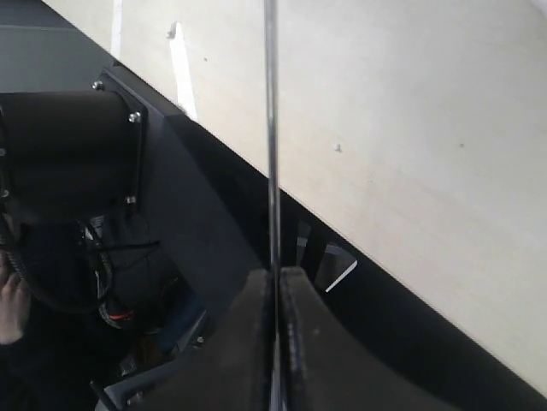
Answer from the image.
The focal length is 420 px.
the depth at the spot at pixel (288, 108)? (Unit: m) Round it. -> 0.22 metres.
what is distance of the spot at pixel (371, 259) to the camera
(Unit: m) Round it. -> 0.19 metres.
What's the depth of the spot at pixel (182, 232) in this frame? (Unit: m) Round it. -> 0.34 metres.
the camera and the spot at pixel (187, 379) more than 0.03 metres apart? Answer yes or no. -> Yes.
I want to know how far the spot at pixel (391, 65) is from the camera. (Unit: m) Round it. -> 0.17 metres.
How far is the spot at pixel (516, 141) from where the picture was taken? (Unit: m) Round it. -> 0.14 metres.
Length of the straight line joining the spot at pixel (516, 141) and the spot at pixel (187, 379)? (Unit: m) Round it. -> 0.13 metres.
